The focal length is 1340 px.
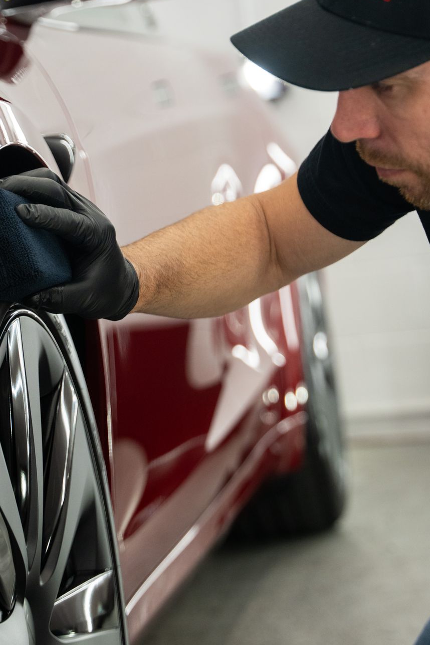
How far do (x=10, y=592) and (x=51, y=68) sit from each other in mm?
614

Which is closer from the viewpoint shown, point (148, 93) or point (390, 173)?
point (390, 173)

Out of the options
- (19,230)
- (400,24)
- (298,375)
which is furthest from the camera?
(298,375)

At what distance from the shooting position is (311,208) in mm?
1615

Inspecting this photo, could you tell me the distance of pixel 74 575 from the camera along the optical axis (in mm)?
1213

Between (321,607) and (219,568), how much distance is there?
1.34 ft

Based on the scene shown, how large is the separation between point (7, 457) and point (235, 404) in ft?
3.19

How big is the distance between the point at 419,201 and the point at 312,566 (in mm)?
1667

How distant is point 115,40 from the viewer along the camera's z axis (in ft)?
6.04

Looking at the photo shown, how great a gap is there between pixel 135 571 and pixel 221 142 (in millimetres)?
871

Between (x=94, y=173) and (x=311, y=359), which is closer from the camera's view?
(x=94, y=173)

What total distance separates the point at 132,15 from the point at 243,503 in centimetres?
85

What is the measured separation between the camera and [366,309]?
4560 mm

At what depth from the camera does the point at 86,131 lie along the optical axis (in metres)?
1.43

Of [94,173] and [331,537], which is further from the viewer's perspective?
[331,537]

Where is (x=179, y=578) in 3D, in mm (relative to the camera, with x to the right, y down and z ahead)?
(-46, 319, 1722)

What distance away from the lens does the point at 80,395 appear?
121 cm

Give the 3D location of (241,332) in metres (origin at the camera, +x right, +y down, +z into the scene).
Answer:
(0.04, 0.02, 2.11)

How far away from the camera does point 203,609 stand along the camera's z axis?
2688 millimetres

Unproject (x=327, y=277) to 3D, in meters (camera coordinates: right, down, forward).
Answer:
(0.38, -0.16, 4.61)

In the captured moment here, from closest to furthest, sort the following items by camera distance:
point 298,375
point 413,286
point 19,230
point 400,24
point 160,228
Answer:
point 19,230 → point 400,24 → point 160,228 → point 298,375 → point 413,286

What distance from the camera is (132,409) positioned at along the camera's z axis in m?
1.46

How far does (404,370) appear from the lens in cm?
456
